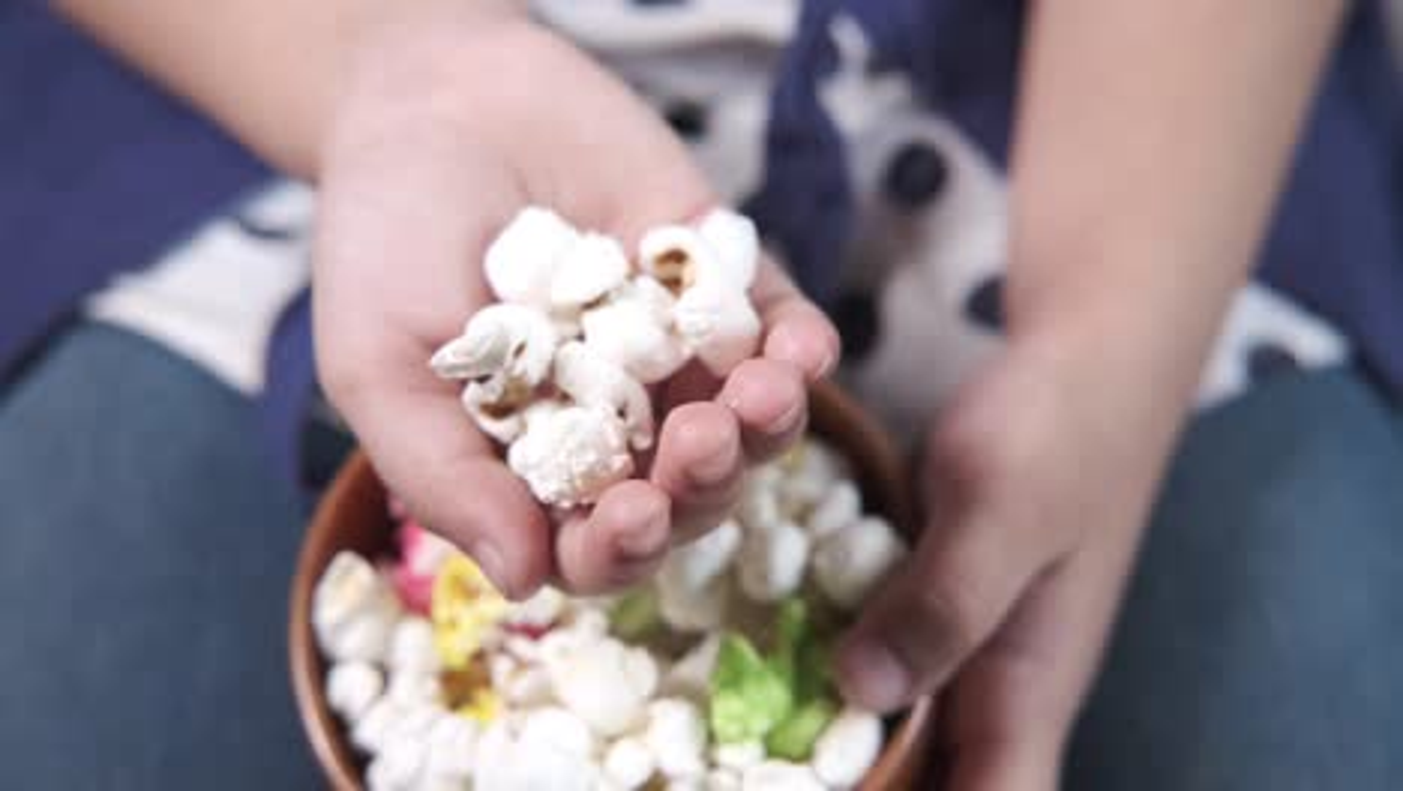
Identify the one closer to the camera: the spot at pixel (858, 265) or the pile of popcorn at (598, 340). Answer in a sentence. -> The nearer one is the pile of popcorn at (598, 340).
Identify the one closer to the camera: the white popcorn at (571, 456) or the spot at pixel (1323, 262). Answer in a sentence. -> The nearer one is the white popcorn at (571, 456).
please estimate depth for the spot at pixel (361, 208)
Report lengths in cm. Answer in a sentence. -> That's 55.6 centimetres.
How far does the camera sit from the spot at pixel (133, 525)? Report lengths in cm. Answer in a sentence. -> That's 63.6 centimetres.
